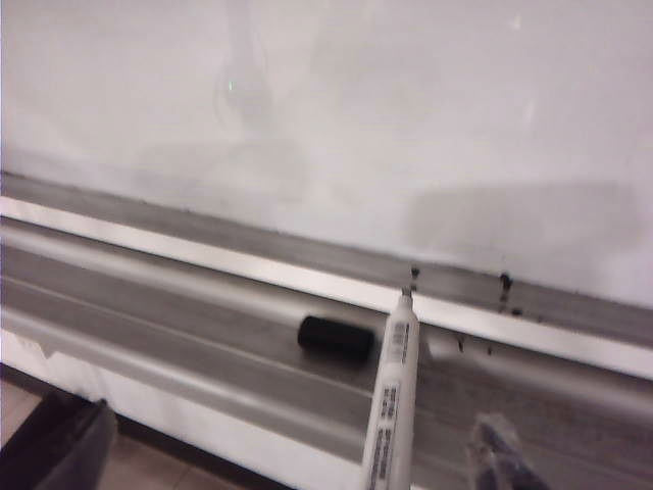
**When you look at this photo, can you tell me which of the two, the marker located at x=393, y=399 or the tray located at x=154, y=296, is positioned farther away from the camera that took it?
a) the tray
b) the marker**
a

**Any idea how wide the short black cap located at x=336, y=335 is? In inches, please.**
0.5in

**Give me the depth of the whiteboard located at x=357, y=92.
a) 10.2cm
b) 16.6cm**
b

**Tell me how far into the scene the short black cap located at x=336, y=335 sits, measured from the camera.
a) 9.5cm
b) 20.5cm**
b

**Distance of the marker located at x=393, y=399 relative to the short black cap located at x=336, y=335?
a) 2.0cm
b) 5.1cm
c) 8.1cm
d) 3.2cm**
b

